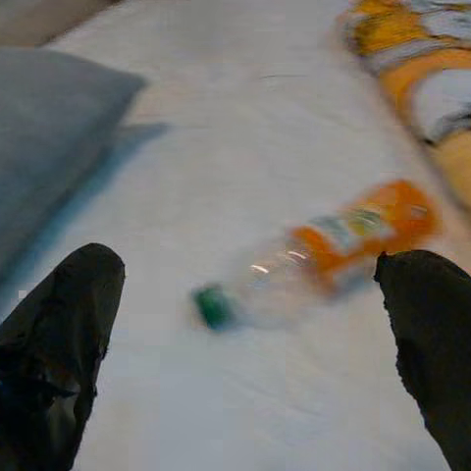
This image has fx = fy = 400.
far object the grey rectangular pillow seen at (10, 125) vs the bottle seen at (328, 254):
grey rectangular pillow
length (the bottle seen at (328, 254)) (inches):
7.1
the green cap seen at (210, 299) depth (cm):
27.9
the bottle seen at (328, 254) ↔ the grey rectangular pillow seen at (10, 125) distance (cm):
29.4
